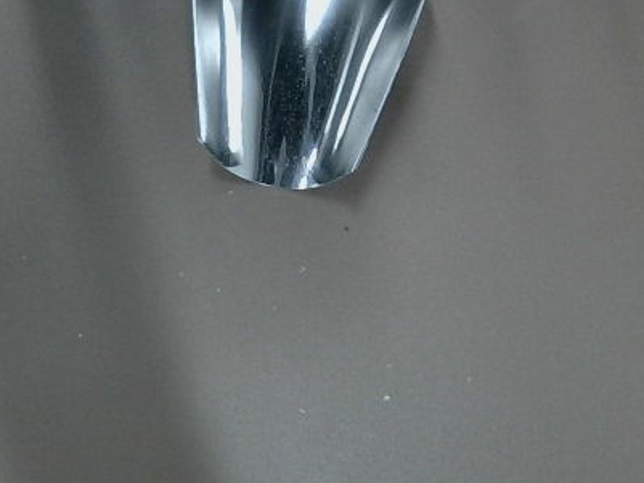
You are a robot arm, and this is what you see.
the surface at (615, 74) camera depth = 342 millimeters.
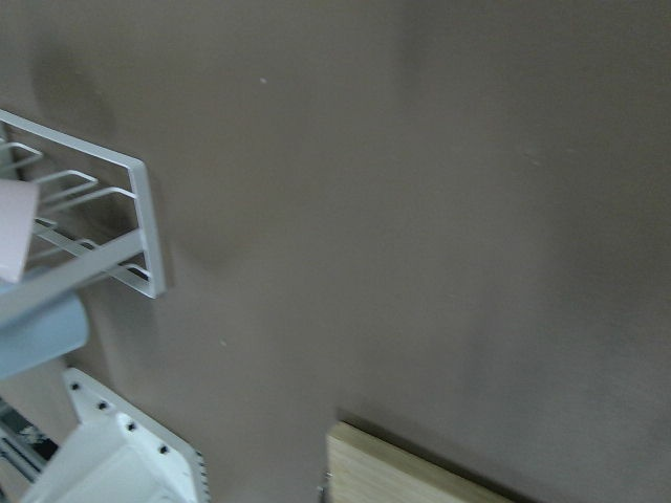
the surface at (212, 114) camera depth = 319 millimeters.
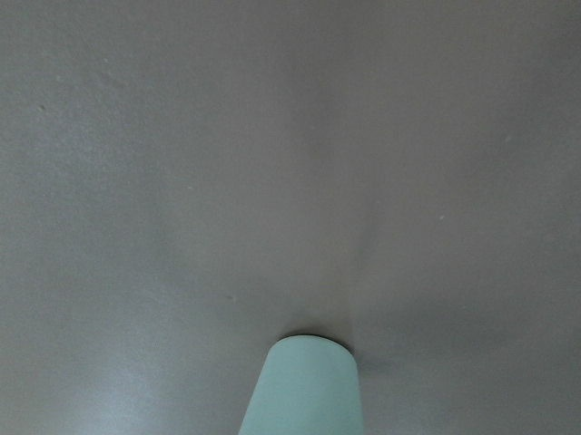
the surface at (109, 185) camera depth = 208 millimeters.
